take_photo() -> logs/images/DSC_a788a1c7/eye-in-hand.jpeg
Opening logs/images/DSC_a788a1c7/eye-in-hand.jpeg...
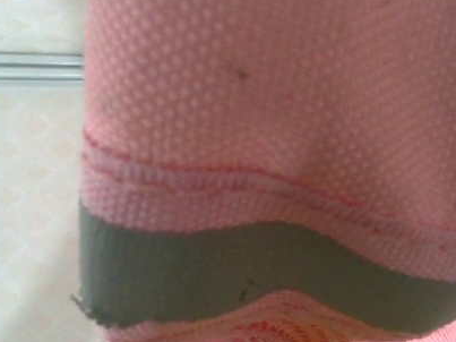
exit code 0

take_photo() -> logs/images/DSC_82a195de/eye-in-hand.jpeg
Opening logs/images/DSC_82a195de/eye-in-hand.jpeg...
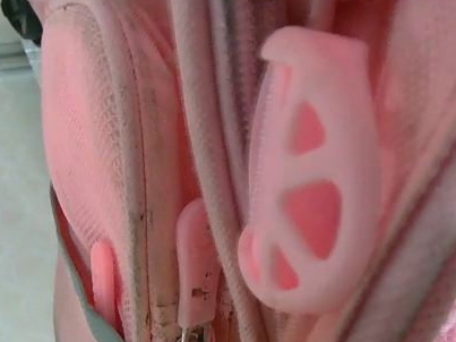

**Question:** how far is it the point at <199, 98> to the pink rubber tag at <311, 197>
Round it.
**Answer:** 3 cm

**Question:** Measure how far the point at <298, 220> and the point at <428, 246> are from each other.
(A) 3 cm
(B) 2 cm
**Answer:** B

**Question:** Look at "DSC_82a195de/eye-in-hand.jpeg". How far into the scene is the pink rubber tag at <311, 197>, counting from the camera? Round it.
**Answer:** 6 cm

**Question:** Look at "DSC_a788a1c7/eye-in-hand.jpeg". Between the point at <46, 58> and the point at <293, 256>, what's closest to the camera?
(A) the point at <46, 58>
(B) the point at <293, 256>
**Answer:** B

